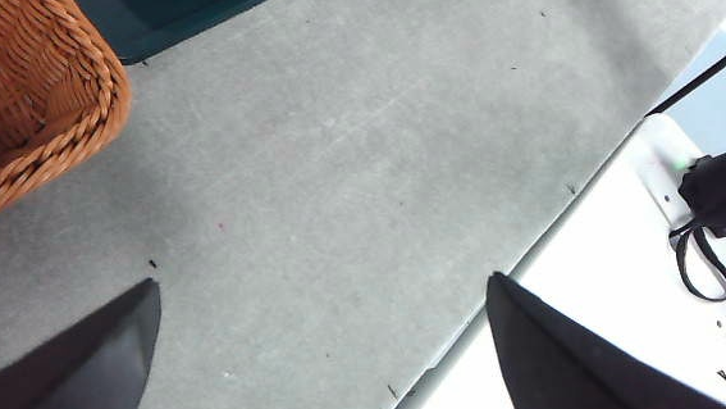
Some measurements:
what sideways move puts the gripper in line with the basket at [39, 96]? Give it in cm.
15.3 left
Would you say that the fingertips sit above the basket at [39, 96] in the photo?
no
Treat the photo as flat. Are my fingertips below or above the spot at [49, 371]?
above
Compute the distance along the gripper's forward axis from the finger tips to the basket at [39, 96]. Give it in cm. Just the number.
19.6
